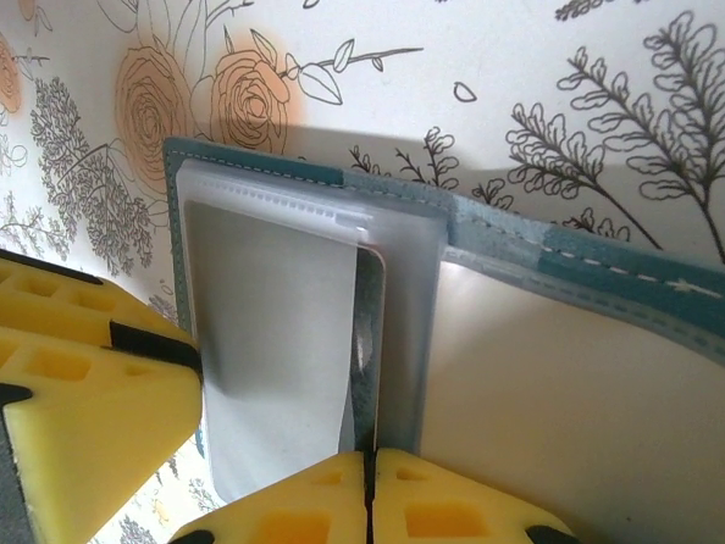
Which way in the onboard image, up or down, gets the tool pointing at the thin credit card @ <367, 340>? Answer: Shift up.
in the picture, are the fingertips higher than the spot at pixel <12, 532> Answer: Yes.
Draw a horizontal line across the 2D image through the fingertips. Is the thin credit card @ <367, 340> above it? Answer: Yes.
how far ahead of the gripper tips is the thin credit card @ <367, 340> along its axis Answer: 1.1 centimeters or so.
